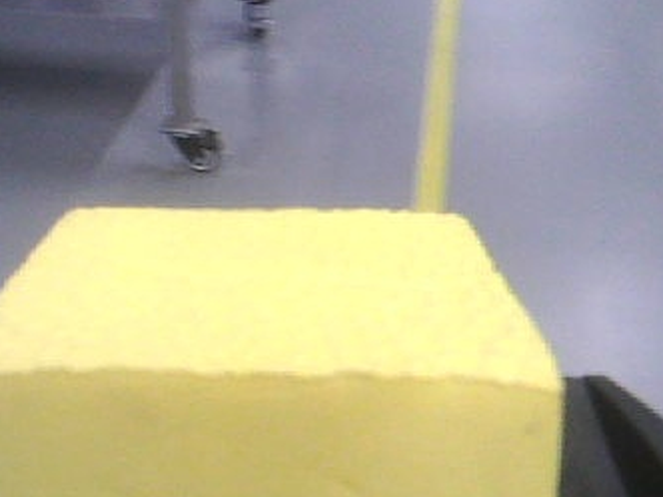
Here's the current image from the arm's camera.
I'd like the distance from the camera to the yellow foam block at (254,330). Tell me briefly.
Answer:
0.09 metres.
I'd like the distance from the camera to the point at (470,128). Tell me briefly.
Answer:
2.12 metres.
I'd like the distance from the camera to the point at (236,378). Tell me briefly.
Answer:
0.08 metres.
